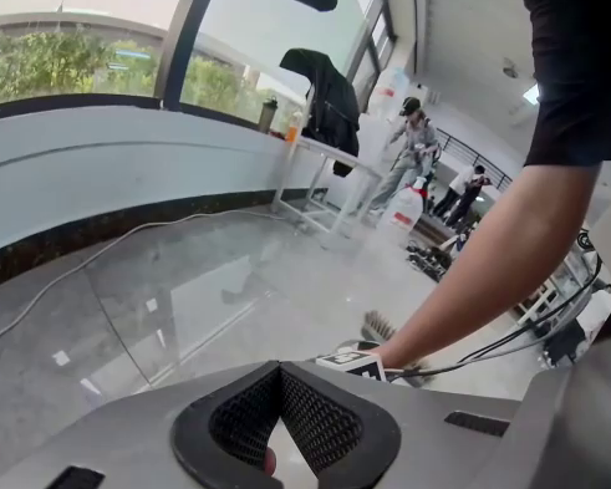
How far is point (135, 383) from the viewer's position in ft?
0.594

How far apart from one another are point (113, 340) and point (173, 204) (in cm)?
49.5

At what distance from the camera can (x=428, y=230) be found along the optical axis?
10.275 ft

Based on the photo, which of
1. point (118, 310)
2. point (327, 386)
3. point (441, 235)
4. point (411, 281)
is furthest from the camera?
point (441, 235)

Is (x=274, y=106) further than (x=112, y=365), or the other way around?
(x=274, y=106)

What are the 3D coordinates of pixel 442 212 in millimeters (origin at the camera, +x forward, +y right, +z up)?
(4439, 3496, 893)

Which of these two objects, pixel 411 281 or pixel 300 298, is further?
pixel 411 281

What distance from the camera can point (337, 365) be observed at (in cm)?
19.2

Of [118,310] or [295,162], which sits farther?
[295,162]

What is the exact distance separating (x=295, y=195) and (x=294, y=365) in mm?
1383

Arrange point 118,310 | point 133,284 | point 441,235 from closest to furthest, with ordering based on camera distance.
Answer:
point 118,310 < point 133,284 < point 441,235

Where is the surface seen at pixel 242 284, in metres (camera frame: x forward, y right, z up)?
(0.500, -0.178, -0.111)

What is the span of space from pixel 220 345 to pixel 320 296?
357 millimetres

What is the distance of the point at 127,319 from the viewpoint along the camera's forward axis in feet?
0.856

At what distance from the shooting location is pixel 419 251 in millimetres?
1452

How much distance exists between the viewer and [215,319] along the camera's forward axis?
0.371m

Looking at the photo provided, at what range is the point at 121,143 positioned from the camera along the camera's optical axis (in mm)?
327

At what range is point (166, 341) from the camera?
0.272 m

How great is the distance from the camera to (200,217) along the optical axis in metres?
0.707

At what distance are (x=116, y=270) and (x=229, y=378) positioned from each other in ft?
1.662

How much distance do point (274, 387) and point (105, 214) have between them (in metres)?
0.630

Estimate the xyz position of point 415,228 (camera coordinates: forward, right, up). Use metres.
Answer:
(3.183, 1.919, 0.315)

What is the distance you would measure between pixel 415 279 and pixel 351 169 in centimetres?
80.6
